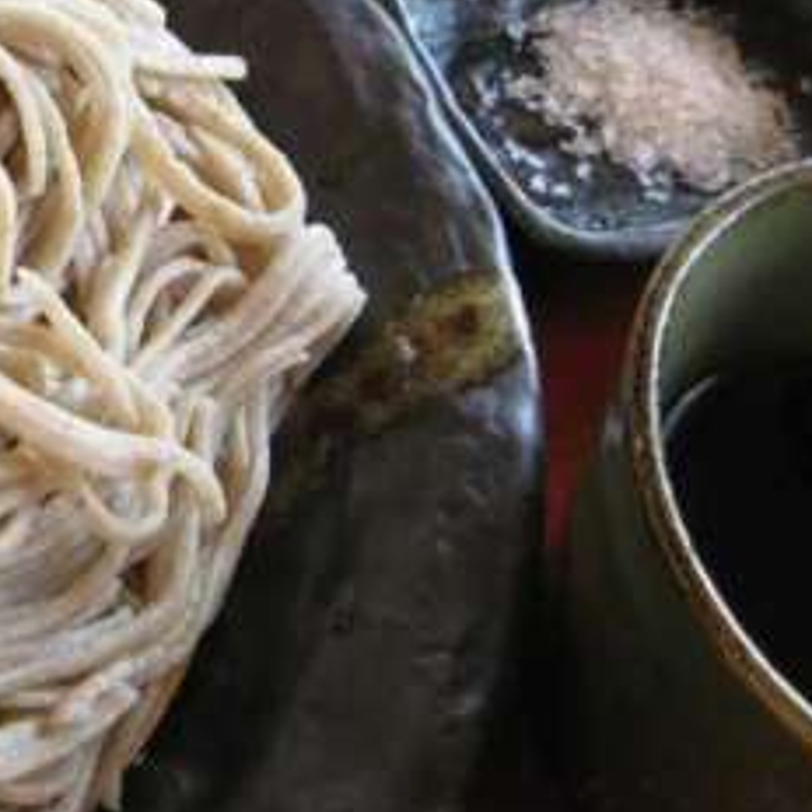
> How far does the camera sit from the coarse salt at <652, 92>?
~0.466 m
